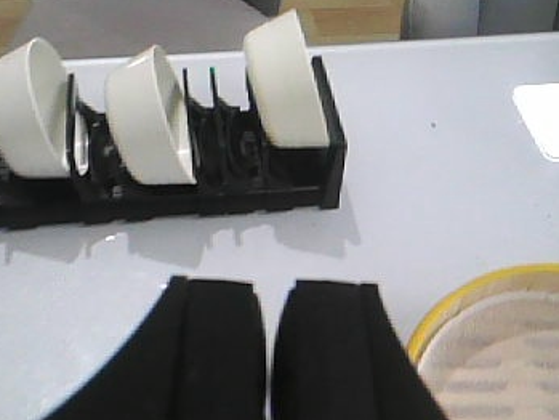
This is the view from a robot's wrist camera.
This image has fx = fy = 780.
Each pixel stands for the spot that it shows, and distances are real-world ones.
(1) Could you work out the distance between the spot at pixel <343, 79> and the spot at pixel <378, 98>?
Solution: 4.4 centimetres
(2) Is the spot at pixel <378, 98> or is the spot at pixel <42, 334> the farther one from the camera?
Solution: the spot at pixel <378, 98>
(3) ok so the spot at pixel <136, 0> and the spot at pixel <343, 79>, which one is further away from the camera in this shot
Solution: the spot at pixel <136, 0>
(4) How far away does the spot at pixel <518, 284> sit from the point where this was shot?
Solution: 48.6 centimetres
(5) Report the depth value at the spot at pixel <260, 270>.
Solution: 63.3 centimetres
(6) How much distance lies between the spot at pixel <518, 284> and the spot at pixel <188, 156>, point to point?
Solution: 28.4 centimetres
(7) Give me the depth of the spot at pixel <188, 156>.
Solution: 64.2 centimetres
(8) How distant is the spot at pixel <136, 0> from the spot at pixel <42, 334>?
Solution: 84.1 centimetres
